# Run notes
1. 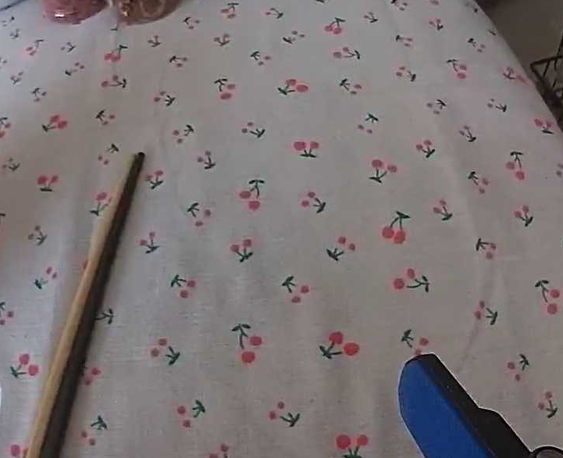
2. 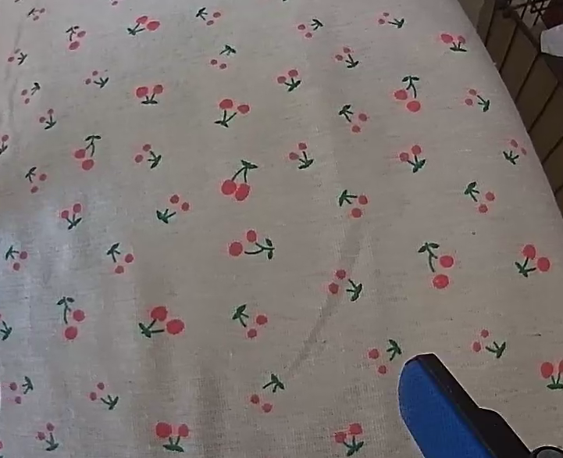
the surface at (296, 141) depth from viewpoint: 0.20 m
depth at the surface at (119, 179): 0.20 m
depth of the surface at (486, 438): 0.08 m
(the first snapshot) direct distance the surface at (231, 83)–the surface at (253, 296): 0.13 m
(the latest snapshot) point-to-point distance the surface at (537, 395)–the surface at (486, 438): 0.10 m
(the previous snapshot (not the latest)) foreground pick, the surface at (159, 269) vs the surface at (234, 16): The surface at (159, 269)
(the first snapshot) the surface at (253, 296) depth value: 0.22 m
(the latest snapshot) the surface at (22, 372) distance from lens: 0.18 m
